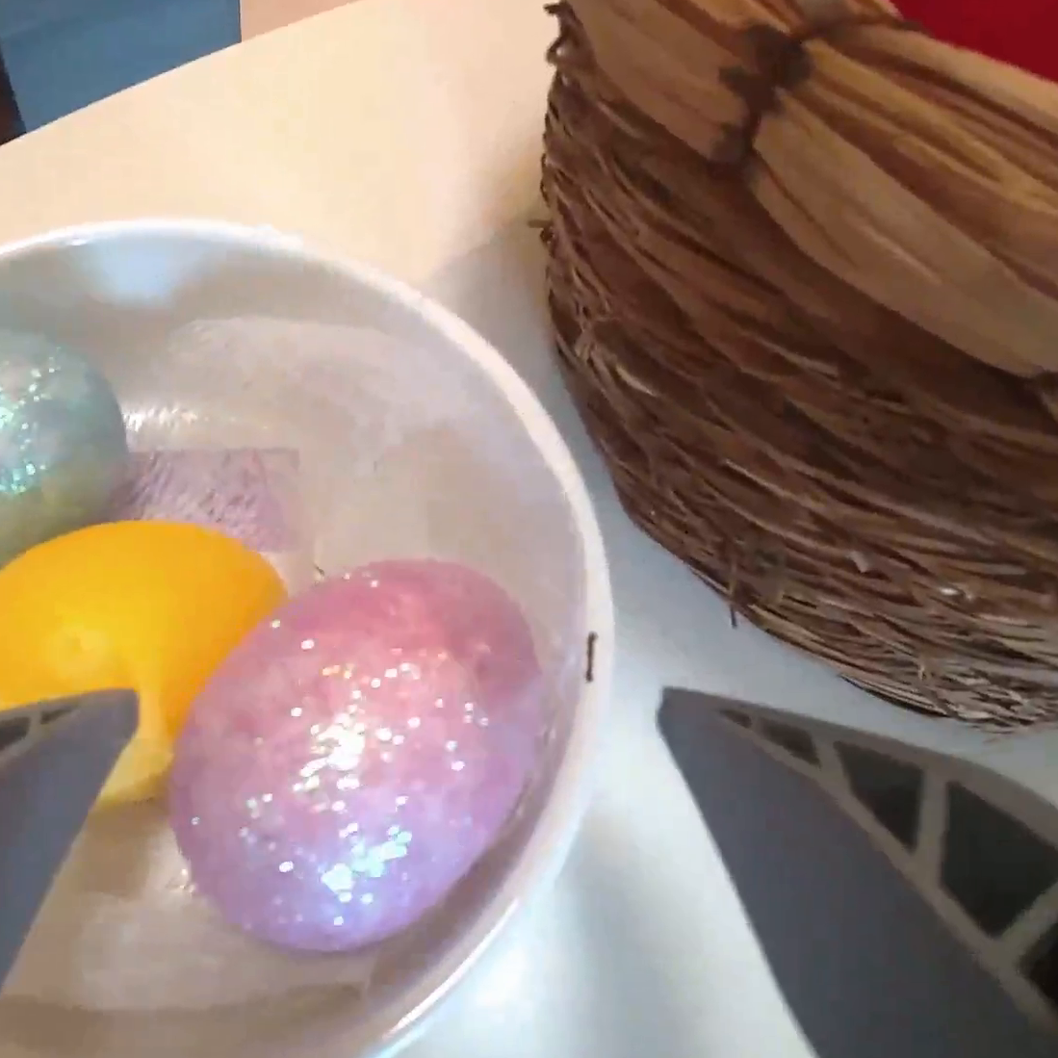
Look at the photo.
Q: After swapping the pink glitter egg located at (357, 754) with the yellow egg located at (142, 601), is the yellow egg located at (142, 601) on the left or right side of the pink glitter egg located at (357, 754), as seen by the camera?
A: right
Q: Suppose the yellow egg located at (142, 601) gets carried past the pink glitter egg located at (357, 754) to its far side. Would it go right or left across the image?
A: right
